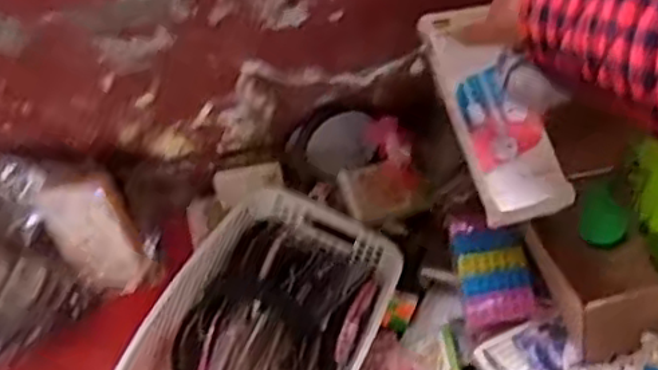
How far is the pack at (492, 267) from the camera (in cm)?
81.6
